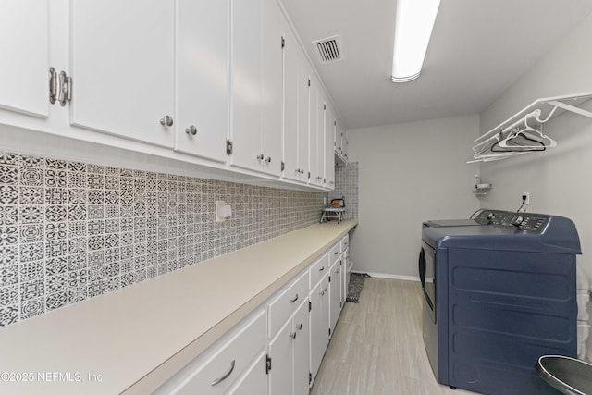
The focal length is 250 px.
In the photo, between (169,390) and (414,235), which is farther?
(414,235)

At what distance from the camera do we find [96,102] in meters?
0.57

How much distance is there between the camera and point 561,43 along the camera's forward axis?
182 centimetres

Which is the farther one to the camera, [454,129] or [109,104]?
[454,129]

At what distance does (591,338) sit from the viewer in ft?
4.92

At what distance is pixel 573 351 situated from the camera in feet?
4.67

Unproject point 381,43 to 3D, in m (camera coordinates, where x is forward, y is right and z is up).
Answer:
(1.85, 0.64, 1.15)

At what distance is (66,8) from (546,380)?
2.29 metres

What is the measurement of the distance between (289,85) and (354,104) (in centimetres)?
159

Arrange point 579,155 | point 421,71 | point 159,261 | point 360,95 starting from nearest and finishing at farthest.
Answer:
point 159,261 < point 579,155 < point 421,71 < point 360,95

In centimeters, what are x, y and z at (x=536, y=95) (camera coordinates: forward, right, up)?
(212, 206, 87)

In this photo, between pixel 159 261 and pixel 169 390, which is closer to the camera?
pixel 169 390

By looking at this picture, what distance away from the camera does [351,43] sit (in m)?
1.85

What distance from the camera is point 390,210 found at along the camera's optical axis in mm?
3832

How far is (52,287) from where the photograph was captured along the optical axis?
0.71m

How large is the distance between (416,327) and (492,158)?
1.80 metres

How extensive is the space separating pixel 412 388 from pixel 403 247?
2306 mm

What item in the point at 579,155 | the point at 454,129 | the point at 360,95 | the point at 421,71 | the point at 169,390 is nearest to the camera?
the point at 169,390

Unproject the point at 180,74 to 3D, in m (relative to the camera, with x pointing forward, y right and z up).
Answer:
(0.80, -0.37, 0.40)

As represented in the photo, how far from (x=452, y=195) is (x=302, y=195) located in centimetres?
233

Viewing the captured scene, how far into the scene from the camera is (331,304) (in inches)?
81.7

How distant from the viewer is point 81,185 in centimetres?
79

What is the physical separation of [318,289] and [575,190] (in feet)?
6.21
